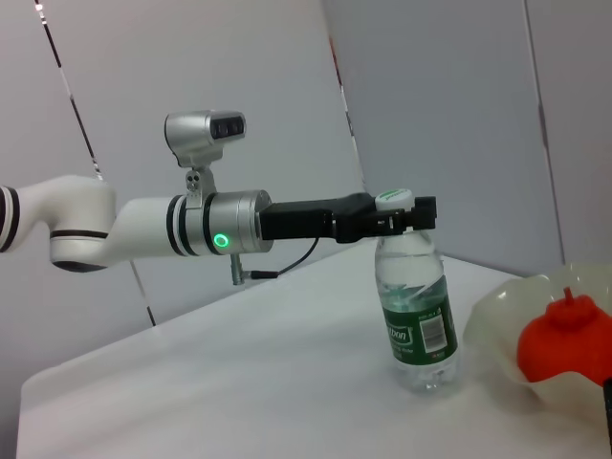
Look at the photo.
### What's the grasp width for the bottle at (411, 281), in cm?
5.8 centimeters

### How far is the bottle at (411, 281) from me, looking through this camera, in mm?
510 millimeters

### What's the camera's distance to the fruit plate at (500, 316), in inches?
21.8 inches

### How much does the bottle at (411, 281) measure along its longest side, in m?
0.146 meters

